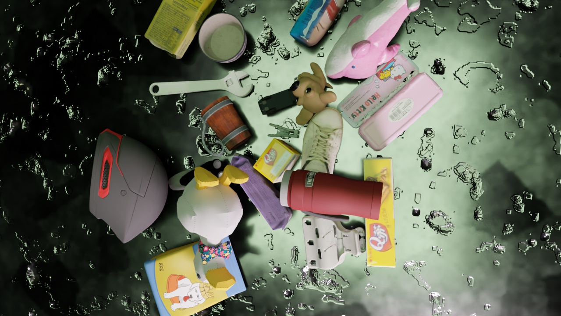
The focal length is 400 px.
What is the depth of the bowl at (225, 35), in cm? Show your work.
Opposite edges: (222, 12), (222, 63)
True span ~ 12.2 cm
Span in the image = 63 - 12 = 51 px
Distance = focal length * true span / span in the image = 400 * 12.2 / 51 = 95.7 cm
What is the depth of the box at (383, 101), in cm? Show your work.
Opposite edges: (359, 135), (426, 74)
True span ~ 20.7 cm
Span in the image = sqrt((426 - 359)**2 + (135 - 74)**2) = 91 px
Distance = focal length * true span / span in the image = 400 * 20.7 / 91 = 91.0 cm
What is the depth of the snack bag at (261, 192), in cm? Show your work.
Opposite edges: (234, 155), (286, 224)
True span ~ 20.4 cm
Span in the image = sqrt((286 - 234)**2 + (224 - 155)**2) = 86 px
Distance = focal length * true span / span in the image = 400 * 20.4 / 86 = 94.9 cm
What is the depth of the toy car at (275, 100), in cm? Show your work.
Opposite edges: (260, 110), (295, 96)
True span ~ 9.1 cm
Span in the image = sqrt((295 - 260)**2 + (110 - 96)**2) = 38 px
Distance = focal length * true span / span in the image = 400 * 9.1 / 38 = 95.8 cm
